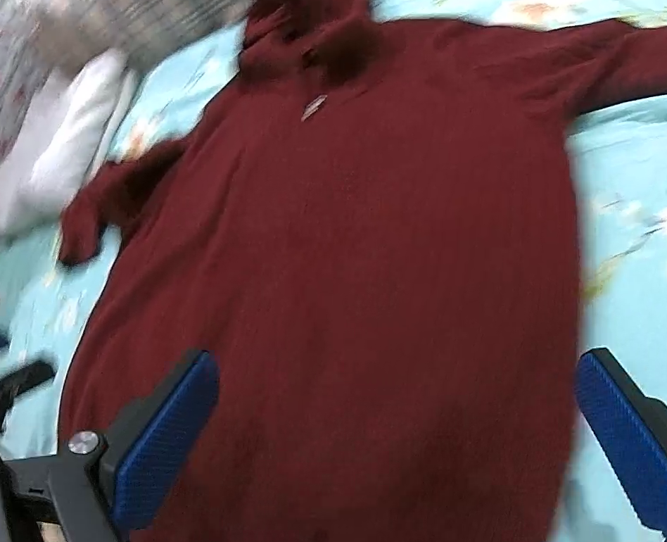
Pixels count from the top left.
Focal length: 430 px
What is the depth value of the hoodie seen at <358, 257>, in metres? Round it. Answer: 0.29 metres.
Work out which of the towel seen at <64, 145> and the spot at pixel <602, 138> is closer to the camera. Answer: The spot at pixel <602, 138>.
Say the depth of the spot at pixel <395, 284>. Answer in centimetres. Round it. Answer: 26 centimetres.
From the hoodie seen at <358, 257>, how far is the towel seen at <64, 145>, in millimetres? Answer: 602 millimetres.
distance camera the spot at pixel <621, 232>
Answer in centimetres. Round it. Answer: 21 centimetres.
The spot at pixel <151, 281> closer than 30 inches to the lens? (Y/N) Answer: Y.
